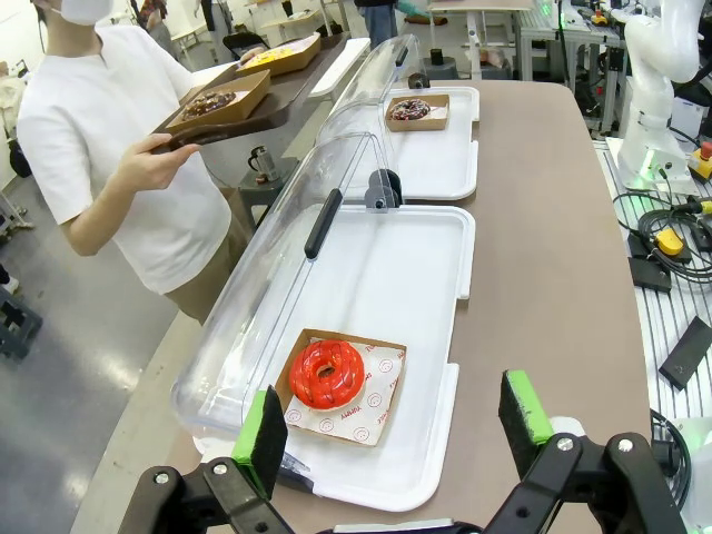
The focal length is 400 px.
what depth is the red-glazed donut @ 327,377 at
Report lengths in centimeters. From the lens, the red-glazed donut @ 327,377 is about 46.8 cm away.
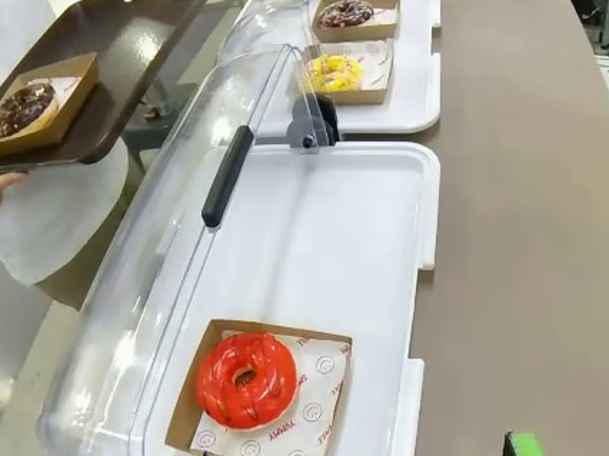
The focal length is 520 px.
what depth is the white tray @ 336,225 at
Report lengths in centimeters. From the lens, the white tray @ 336,225 is about 56.5 cm away.
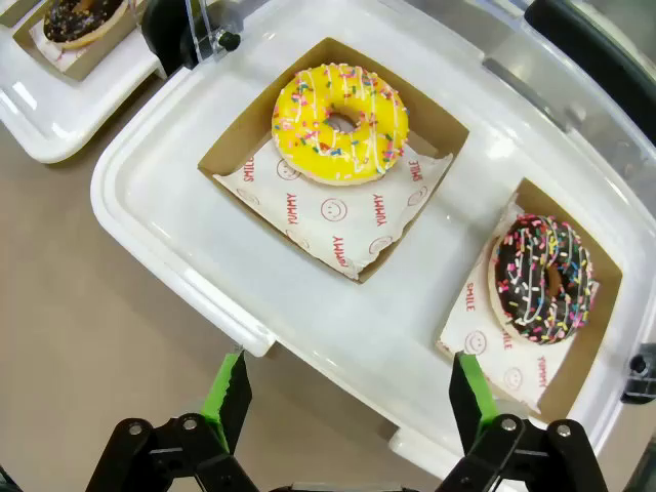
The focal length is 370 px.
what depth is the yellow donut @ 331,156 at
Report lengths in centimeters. From the lens, the yellow donut @ 331,156 is about 22.8 cm away.
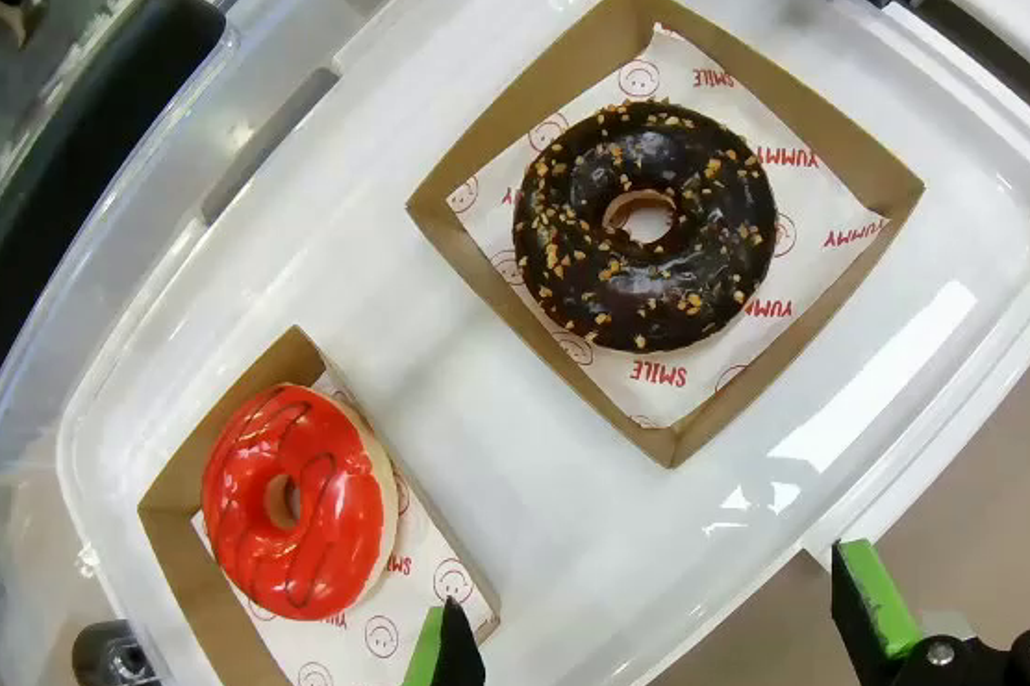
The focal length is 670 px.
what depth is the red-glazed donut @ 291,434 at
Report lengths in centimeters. From the lens, the red-glazed donut @ 291,434 is about 24.0 cm away.
